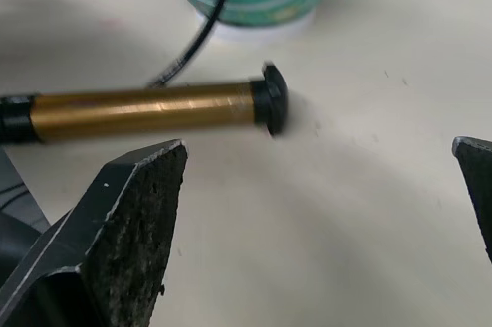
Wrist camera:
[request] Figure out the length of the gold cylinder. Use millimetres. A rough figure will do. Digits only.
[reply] 131
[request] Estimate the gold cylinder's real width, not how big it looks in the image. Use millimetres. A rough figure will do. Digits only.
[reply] 25
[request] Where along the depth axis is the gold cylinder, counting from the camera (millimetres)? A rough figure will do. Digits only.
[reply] 228
